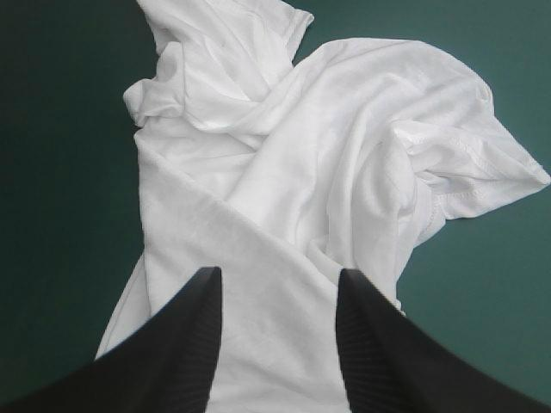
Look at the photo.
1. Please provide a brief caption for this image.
Crumpled white fabric beneath a robotic gripper
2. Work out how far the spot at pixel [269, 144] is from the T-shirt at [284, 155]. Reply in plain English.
13 millimeters or so.
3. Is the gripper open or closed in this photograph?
The gripper is open.
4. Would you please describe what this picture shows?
The picture shows a crumpled piece of white fabric, possibly a garment, lying on a dark green surface, with two dark gripper fingers visible at the bottom edge.
